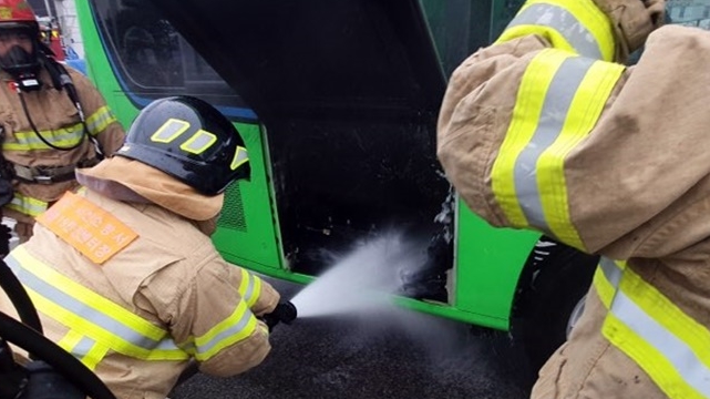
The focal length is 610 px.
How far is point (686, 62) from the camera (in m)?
0.79
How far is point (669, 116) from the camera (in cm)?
79.1
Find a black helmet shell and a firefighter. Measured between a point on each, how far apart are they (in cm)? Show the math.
Black helmet shell: pixel (188, 143), depth ~ 146.0 cm
Firefighter: pixel (142, 303), depth ~ 128.0 cm
Gap in the image plane ~ 35.9 cm
Depth gap = 146.0 - 128.0 = 18.0 cm
Total distance = sqrt(gap in the image plane**2 + depth gap**2) = sqrt(35.9**2 + 18.0**2) = 40.2 cm
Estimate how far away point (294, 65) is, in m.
2.13
